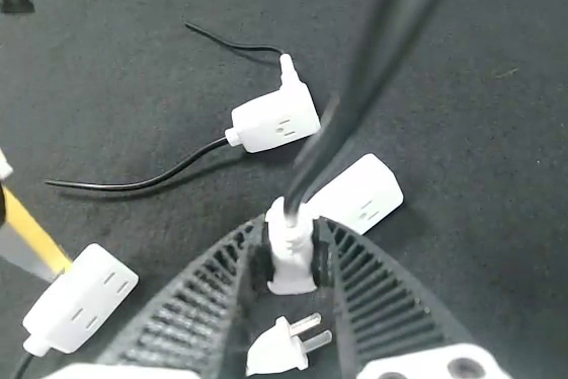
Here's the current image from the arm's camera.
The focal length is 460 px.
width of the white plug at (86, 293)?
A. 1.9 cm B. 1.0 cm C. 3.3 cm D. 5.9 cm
C
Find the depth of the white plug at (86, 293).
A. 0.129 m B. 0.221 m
B
